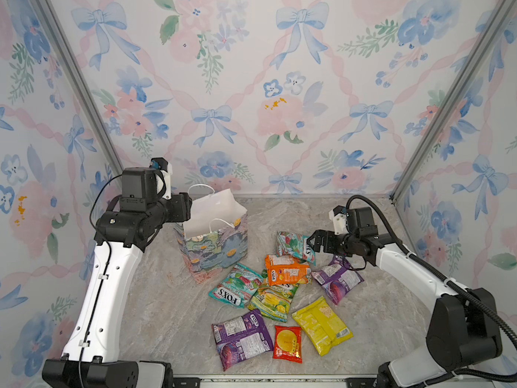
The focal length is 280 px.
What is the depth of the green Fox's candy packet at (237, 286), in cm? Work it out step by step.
Edge pixels: (225, 303), (249, 268)
Physical span ≈ 14.1 cm
Span in the image = √((249 − 225)² + (303 − 268)²) = 42 px
Distance = focal length × physical span / span in the image = 280 × 14.1 / 42 = 94.0 cm
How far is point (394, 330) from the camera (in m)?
0.867
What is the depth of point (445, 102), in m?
0.919
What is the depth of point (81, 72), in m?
0.863
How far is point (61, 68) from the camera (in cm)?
81.3
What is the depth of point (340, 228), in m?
1.128
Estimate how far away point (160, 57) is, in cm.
83.7
